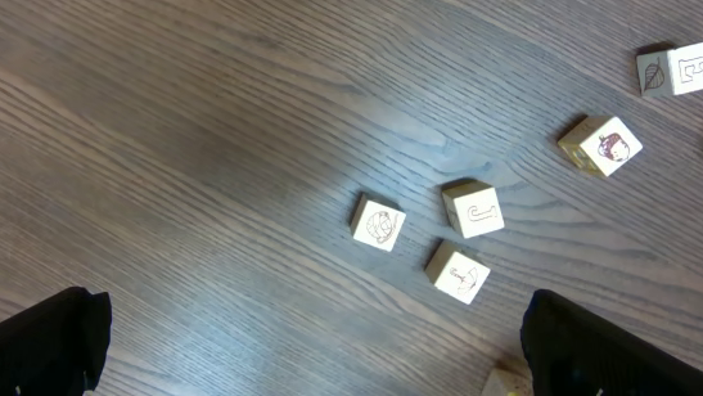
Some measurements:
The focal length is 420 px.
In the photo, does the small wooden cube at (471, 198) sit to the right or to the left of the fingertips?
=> Right
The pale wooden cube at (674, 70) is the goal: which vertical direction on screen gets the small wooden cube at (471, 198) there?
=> Up
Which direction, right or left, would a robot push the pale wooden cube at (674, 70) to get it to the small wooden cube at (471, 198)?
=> Left
